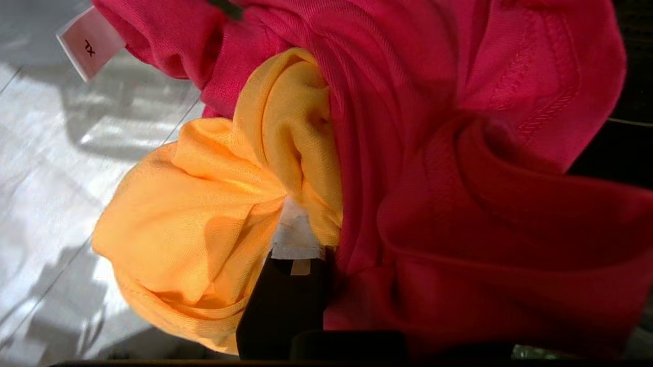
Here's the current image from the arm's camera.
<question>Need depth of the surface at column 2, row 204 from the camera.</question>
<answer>roughly 62.2 cm</answer>
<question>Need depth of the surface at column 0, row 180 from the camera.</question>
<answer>roughly 62.2 cm</answer>
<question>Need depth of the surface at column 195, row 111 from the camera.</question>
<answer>roughly 64.6 cm</answer>
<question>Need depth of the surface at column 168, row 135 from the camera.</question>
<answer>roughly 64.2 cm</answer>
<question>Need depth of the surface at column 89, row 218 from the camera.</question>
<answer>roughly 63.1 cm</answer>
